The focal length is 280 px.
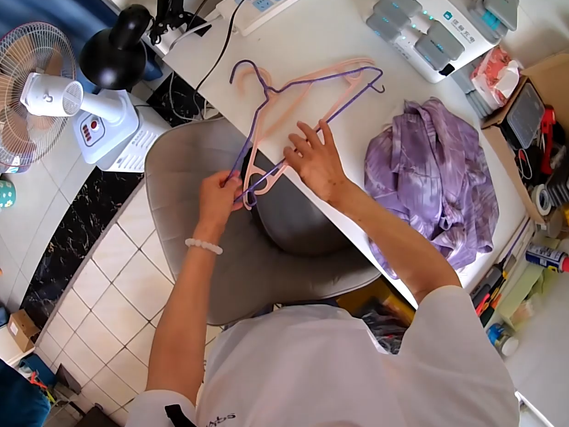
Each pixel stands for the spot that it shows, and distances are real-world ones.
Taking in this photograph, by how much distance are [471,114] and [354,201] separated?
391 mm

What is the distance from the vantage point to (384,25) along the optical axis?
0.408 m

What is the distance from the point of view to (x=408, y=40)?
0.437 m

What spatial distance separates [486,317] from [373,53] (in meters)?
0.691

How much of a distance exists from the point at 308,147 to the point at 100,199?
1.292m

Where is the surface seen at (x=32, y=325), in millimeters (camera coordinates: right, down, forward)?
(-1818, 896, 1316)

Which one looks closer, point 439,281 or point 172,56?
point 439,281

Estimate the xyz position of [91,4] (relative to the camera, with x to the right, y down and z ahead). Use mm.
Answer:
(-569, -616, 512)

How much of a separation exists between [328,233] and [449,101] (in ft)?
1.743

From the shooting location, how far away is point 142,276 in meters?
1.317

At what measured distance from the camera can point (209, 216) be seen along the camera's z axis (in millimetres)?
426

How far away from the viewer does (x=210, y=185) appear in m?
0.450

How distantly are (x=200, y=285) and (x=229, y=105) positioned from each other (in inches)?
13.21

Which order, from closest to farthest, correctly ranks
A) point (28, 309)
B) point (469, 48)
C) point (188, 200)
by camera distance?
1. point (469, 48)
2. point (188, 200)
3. point (28, 309)

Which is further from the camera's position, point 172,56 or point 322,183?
point 172,56

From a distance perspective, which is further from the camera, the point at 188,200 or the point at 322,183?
the point at 188,200

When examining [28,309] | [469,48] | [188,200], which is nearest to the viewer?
[469,48]

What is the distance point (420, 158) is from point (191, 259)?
40.7 cm

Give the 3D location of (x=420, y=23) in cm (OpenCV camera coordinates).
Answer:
(25.1, -32.7, 37.3)

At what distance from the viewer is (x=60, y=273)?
1298mm

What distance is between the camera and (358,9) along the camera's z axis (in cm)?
48.1

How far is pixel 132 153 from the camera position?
3.156ft

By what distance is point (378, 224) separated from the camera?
404 millimetres
